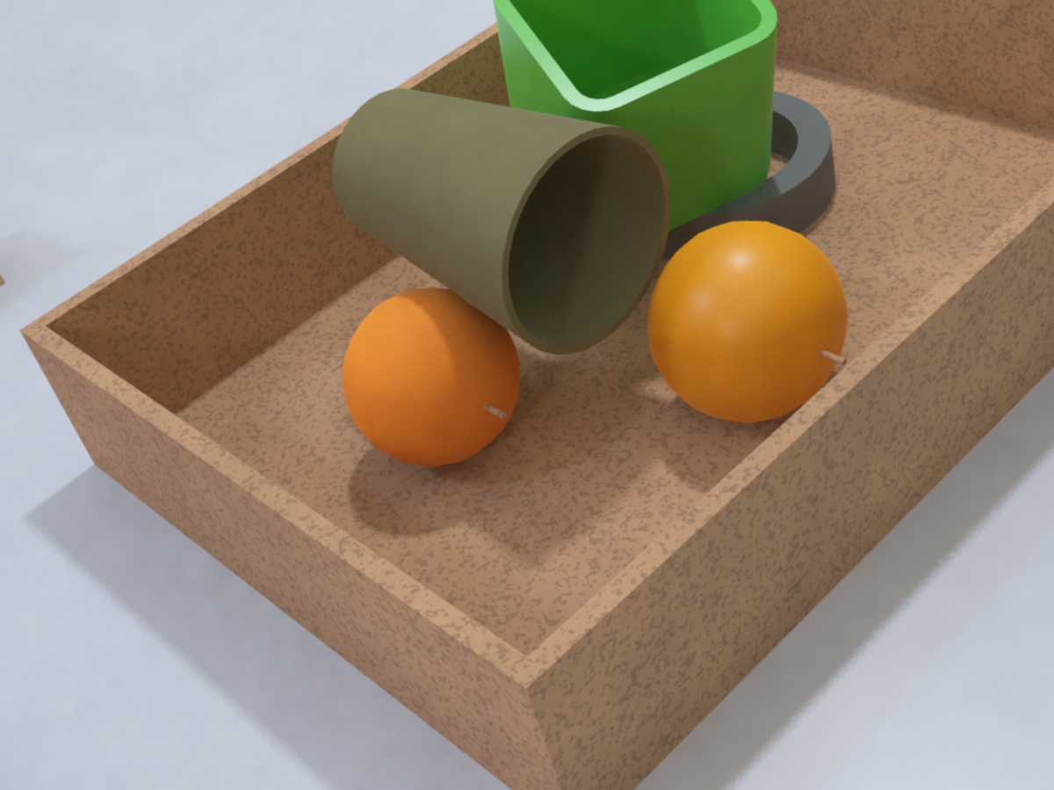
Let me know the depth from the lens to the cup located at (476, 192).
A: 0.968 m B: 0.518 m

B

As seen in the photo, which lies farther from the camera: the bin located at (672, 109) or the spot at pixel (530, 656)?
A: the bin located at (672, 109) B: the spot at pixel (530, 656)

A

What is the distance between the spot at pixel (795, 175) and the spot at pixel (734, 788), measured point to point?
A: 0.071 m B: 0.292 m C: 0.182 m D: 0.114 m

B

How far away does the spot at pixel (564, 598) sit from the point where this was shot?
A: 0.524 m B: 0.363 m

A

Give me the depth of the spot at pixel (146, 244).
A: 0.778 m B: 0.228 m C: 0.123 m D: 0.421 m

A

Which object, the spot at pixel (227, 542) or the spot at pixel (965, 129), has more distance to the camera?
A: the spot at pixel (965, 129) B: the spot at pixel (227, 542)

A

